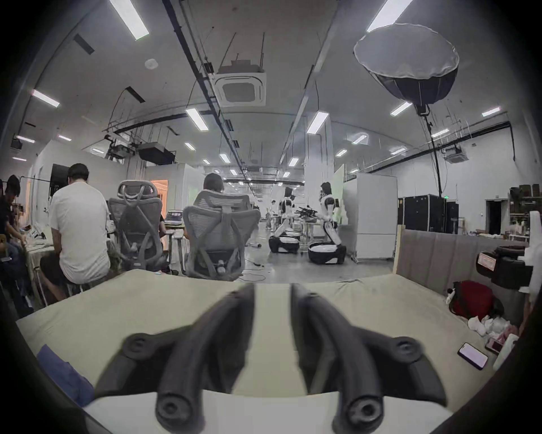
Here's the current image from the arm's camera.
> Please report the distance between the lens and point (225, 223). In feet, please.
3.1
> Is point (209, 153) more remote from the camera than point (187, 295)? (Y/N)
Y.
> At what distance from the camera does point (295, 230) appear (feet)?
13.9
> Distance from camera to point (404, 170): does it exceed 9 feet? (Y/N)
Y.
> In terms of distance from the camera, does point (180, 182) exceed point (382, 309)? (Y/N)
Y.
